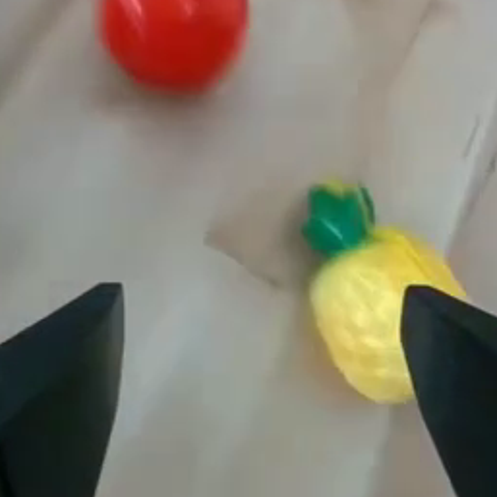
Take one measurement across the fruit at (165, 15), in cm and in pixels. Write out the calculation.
Actual size ≈ 5.0 cm
Edge pixels: (101, 15), (246, 15)
Size in the image = 246 - 101 = 145 px
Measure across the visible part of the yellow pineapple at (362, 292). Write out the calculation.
Actual size ≈ 4.5 cm
Edge pixels: (323, 337), (413, 236)
Size in the image = sqrt((413 - 323)^2 + (337 - 236)^2) = 135 px
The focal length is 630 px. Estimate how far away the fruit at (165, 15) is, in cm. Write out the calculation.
Depth = focal length * actual size / size in the image = 630 * 5.0 / 145 = 21.7 cm
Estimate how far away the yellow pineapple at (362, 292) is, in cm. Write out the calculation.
Depth = focal length * actual size / size in the image = 630 * 4.5 / 135 = 21.0 cm
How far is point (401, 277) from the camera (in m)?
0.195
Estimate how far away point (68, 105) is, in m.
0.232
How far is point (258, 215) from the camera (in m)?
0.236
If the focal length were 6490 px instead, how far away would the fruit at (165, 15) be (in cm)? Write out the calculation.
Depth = focal length * actual size / size in the image = 6490 * 5.0 / 145 = 223.8 cm
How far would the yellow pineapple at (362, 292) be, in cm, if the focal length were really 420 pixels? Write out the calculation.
Depth = focal length * actual size / size in the image = 420 * 4.5 / 135 = 14.0 cm
